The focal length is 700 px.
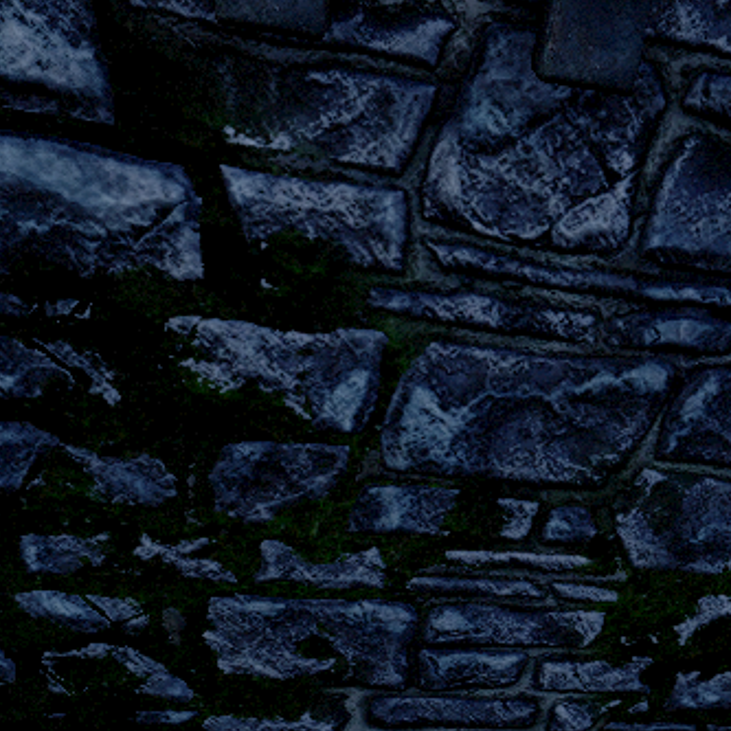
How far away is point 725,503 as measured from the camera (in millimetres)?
3444

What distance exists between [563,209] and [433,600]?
7.58 ft

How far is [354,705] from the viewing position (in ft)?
14.8

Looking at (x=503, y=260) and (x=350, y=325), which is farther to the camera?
(x=350, y=325)

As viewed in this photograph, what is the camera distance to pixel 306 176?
2.55 metres

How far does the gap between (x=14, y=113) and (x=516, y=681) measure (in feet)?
12.8

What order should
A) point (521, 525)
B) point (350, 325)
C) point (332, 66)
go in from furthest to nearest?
point (521, 525), point (350, 325), point (332, 66)

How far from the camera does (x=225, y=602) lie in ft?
13.0

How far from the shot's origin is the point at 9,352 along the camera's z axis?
3.08 meters

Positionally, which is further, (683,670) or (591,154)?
(683,670)

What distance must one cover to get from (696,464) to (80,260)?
2845 millimetres

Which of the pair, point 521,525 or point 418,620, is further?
point 418,620

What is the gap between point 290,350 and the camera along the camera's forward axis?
301cm

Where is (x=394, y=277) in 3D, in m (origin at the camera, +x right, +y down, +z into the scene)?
(0.13, -0.36, 2.77)

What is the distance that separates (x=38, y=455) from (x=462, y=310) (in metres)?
1.95

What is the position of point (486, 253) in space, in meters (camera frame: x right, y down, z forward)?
(0.48, -0.45, 2.69)

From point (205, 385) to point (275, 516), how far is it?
817 mm

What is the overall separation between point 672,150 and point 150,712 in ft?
13.6

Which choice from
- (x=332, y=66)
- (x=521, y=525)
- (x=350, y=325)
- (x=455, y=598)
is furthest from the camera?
(x=455, y=598)

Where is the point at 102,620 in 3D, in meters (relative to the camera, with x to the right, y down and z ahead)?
(-1.28, 1.24, 4.06)

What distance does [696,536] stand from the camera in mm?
3591

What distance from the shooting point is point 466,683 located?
172 inches

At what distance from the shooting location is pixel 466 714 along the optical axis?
4557 mm
